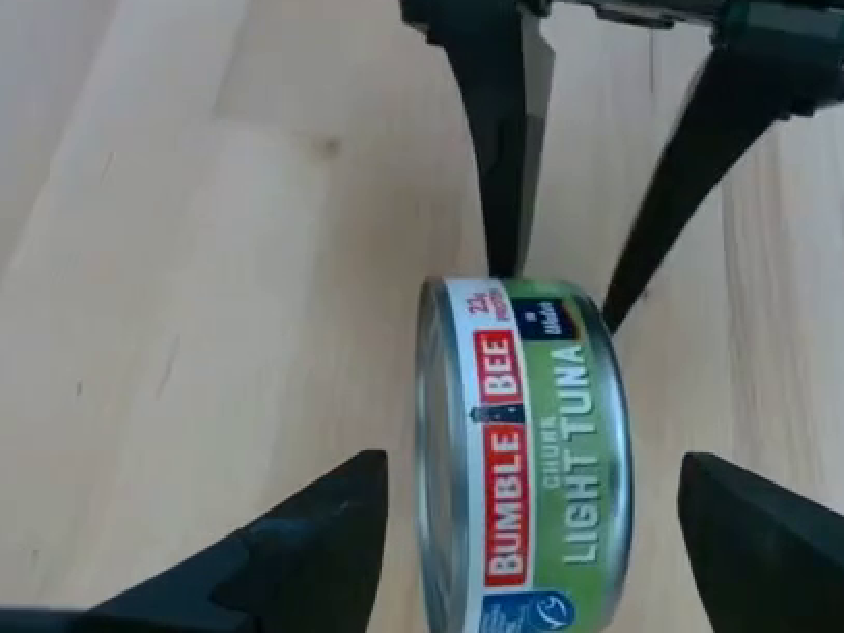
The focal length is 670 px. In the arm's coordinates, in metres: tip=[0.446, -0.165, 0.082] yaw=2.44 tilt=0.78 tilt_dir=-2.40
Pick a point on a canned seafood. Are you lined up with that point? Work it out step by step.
Canned seafood: at (525, 468)
Where the gripper would land if lowered straight down: (500, 502)
Offset right in the image ≈ 0.004 m
Offset up in the image ≈ 0.006 m
Image right, in the arm's axes = (cos(yaw), sin(yaw)) = (cos(2.44), sin(2.44)) = (-0.764, 0.645)
Image up, in the arm's axes = (-sin(yaw), cos(yaw)) = (-0.645, -0.764)
Move = offset right × image right + offset up × image up = 0.004 × (-0.764, 0.645) + 0.006 × (-0.645, -0.764) = (-0.007, -0.002) m
New position = tip + move = (0.446, -0.165) + (-0.007, -0.002) = (0.439, -0.167) m
Length of the move = √((-0.007)² + (-0.002)²) = 0.007 m
Lined up (within 0.02 m)? 0.007 < 0.02, so yes
